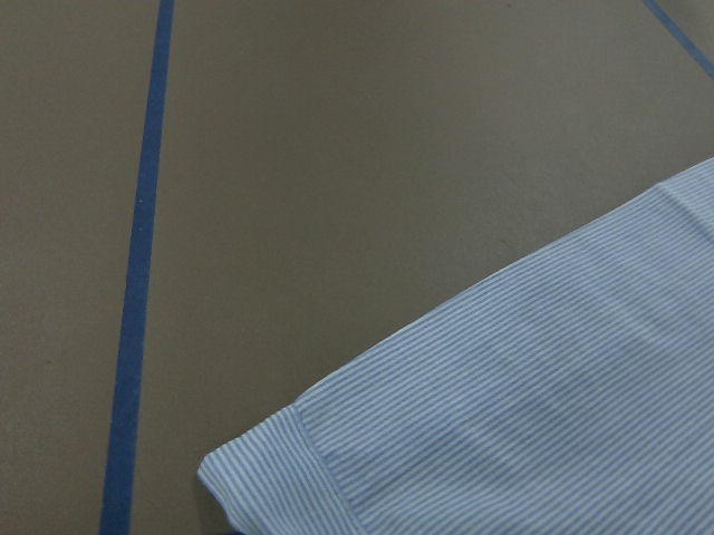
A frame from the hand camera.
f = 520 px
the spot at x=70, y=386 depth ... 206 mm
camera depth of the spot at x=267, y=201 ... 272 mm
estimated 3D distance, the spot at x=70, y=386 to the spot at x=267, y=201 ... 125 mm
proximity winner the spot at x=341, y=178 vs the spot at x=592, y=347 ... The spot at x=592, y=347
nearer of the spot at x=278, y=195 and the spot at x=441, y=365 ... The spot at x=441, y=365
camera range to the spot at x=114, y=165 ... 277 mm
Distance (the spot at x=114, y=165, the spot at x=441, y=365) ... 199 mm
